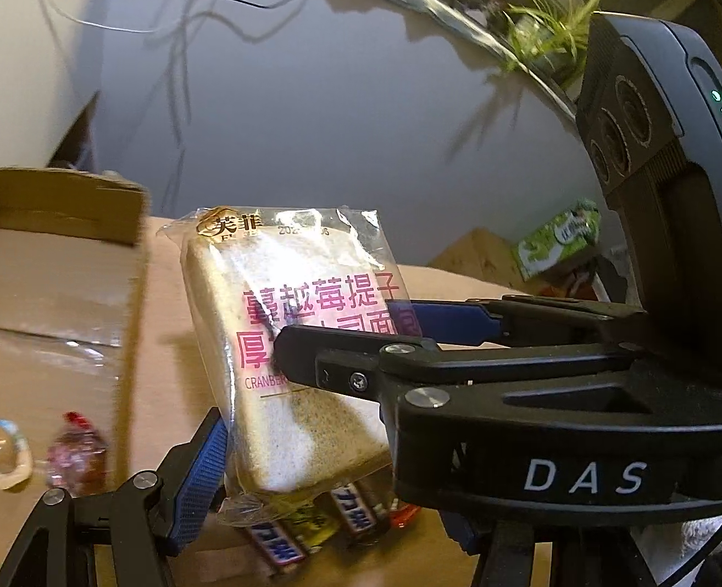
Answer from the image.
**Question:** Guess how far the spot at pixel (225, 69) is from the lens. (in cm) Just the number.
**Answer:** 43.7

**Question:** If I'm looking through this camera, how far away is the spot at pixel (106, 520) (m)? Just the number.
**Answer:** 0.049

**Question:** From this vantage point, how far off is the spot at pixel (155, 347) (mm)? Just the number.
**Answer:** 183

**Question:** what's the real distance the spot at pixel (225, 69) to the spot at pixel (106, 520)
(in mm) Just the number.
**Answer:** 598

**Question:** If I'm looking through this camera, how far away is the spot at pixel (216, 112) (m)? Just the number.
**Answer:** 0.509

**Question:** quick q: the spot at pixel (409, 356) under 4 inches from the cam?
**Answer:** Yes.

